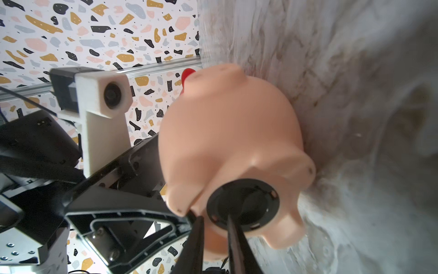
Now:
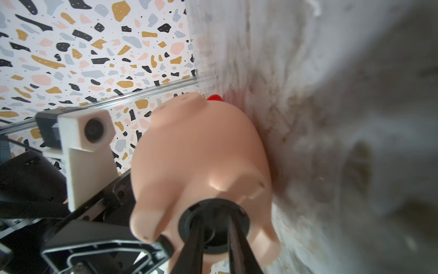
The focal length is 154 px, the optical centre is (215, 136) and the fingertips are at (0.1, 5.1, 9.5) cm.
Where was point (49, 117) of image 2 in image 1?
[65, 75]
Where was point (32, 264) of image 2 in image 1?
[42, 224]
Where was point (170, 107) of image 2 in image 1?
[207, 76]
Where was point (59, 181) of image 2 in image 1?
[70, 146]
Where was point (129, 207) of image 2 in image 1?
[142, 179]
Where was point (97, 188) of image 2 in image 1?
[110, 157]
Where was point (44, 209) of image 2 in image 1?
[60, 171]
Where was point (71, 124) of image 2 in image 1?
[91, 85]
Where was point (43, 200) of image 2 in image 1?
[56, 163]
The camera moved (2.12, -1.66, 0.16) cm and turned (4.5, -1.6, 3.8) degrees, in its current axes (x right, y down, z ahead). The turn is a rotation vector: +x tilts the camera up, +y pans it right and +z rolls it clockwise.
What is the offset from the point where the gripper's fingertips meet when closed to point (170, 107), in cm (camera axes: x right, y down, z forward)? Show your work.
Same point in image 1: (207, 76)
Lens distortion: small
With the camera's turn undone = (207, 76) rotated by (-4.5, 1.6, -3.8) degrees = (208, 90)
Disparity in x = 208 - 170 = 38 px
Pixels from centre = 208 - 215 = -7 px
Depth = (focal length · move right - pixels from centre · move ahead) / disparity = (154 · 2.12 - (-7) · 0.16) / 38 = (326.48 - (-1.12)) / 38 = 327.6 / 38 = 8.6 cm
Right of the camera = (x - centre x) · depth / focal length = (170 - 215) · 8.6 / 154 = -2.5 cm
Down from the camera = (y - centre y) · depth / focal length = (107 - 136) · 8.6 / 154 = -1.6 cm
From the fingertips = (right, down, depth) - fingertips = (-2.5, -1.6, 8.6) - (0.1, 5.1, 9.5) = (-2.6, -6.7, -0.9) cm
Between the fingers? no
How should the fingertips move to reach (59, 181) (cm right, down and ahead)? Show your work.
Same point in image 1: (70, 146)
Lens distortion: small
With the camera's turn undone = (70, 146) rotated by (-4.5, 1.6, -3.8) degrees = (78, 167)
Disparity in x = 78 - 59 = 19 px
Pixels from centre = 78 - 215 = -137 px
Depth = (focal length · move right - pixels from centre · move ahead) / disparity = (154 · 2.12 - (-137) · 0.16) / 19 = (326.48 - (-21.92)) / 19 = 348.4 / 19 = 18.3 cm
Right of the camera ≈ -18.7 cm
Down from the camera ≈ 5.0 cm
From the fingertips = (right, down, depth) - fingertips = (-18.7, 5.0, 18.3) - (0.1, 5.1, 9.5) = (-18.8, -0.1, 8.8) cm
Between the fingers? no
